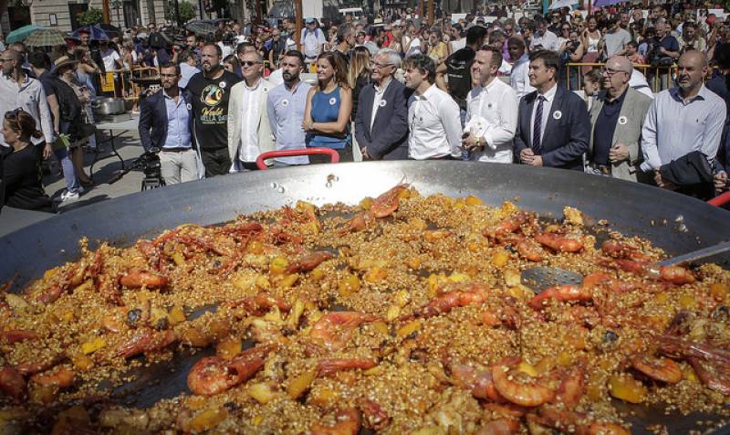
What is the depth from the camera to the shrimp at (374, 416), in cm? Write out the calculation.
Edges: (373, 401), (373, 430)
True size across the view ≈ 14.6 cm
Size in the image = 430 - 401 = 29 px
Focal length ≈ 590 px
Depth = focal length · true size / size in the image = 590 · 14.6 / 29 = 297.0 cm
